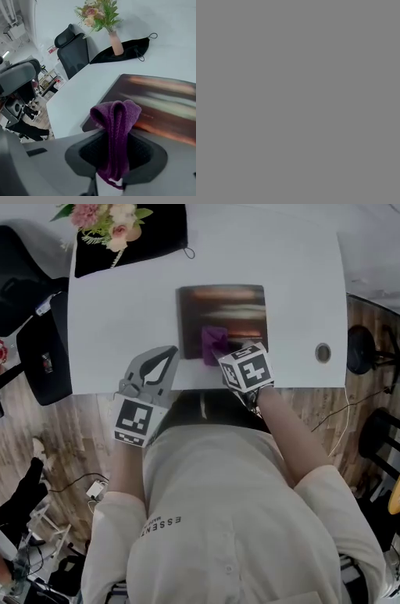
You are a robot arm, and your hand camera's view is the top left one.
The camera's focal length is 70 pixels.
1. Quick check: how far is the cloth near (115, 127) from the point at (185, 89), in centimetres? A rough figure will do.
approximately 17 centimetres
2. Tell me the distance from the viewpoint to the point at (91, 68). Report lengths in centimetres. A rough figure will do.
approximately 41 centimetres
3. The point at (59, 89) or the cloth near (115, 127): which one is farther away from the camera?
the point at (59, 89)
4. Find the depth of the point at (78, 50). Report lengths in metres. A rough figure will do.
approximately 0.68 metres
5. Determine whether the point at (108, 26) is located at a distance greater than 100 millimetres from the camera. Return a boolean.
true
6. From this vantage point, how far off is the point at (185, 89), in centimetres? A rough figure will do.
approximately 9 centimetres
